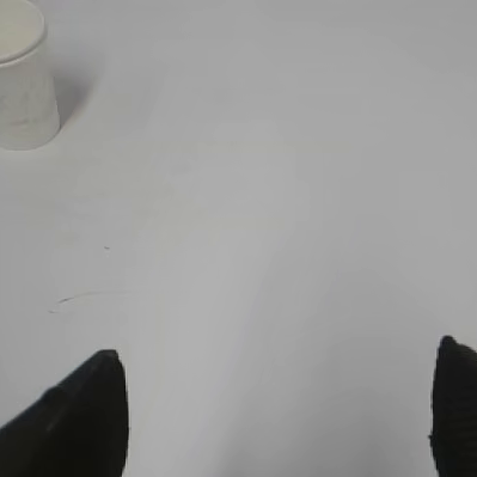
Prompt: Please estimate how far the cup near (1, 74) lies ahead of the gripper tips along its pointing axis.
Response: The cup near (1, 74): 0.306 m.

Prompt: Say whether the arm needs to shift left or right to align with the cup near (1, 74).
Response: Should be left.

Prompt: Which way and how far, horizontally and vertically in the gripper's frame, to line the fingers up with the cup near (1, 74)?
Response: Shift 0.176 m left and 0.027 m up.

